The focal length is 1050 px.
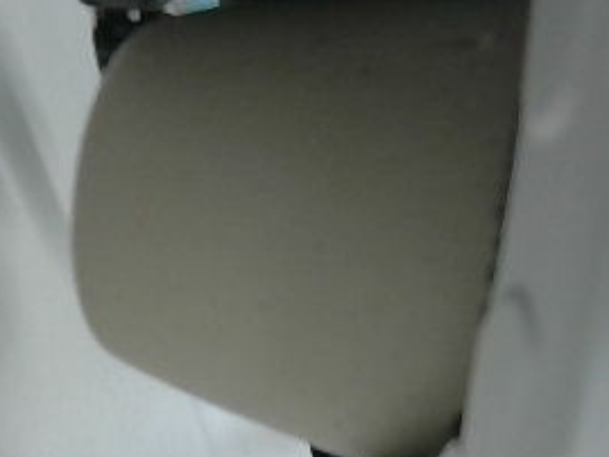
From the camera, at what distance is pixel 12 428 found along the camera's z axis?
24.1cm

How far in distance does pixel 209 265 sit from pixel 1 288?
0.154m

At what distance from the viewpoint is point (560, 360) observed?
0.258ft

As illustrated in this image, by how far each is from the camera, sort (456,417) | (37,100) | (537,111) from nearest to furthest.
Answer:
(537,111)
(456,417)
(37,100)

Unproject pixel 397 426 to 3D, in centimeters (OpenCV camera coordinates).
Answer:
(1.0, 2.0, 10.8)

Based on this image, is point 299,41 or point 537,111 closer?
point 537,111

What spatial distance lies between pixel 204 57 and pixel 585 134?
4.9cm

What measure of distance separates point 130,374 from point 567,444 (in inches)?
10.33

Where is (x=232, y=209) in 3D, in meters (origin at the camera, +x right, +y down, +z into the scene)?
(-0.007, -0.002, 0.108)

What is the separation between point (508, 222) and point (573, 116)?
1.1 centimetres

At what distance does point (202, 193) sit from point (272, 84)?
0.044 ft

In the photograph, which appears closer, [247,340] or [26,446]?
[247,340]

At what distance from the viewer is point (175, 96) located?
0.372ft

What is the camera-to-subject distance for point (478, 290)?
0.099 metres

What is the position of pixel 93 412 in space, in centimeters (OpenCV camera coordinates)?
(-6.0, 5.2, 29.2)

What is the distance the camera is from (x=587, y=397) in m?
0.077

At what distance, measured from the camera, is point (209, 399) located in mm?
124

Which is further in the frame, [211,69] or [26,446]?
[26,446]

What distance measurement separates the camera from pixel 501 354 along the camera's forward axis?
0.083 meters

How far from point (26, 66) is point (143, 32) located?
0.183 metres

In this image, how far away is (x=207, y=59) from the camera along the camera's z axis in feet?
0.372

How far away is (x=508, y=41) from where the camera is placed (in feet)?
0.325

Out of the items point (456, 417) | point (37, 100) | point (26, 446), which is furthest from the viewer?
point (37, 100)
